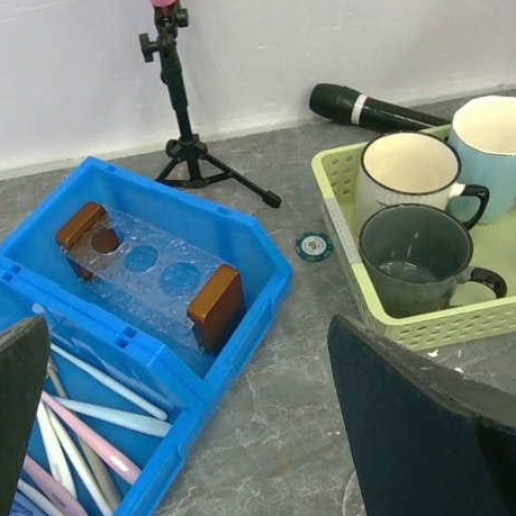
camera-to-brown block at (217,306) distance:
42.9 cm
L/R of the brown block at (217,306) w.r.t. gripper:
right
